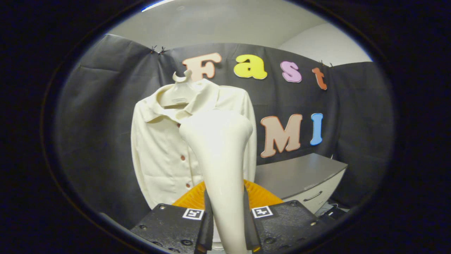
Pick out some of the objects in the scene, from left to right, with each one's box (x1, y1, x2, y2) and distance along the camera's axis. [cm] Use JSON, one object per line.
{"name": "cream jacket", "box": [131, 79, 257, 209], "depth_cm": 29.2}
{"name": "white clothes hanger", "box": [158, 69, 198, 107], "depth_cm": 30.9}
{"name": "colourful decorative letter", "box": [182, 53, 222, 81], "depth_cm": 63.7}
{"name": "colourful decorative letter", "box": [234, 54, 267, 79], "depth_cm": 66.8}
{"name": "white drawer cabinet", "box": [255, 153, 347, 213], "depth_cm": 34.9}
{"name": "colourful decorative letter", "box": [261, 114, 302, 158], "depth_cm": 74.3}
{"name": "colourful decorative letter", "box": [280, 61, 302, 83], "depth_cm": 69.5}
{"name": "colourful decorative letter", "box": [310, 113, 323, 146], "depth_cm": 74.7}

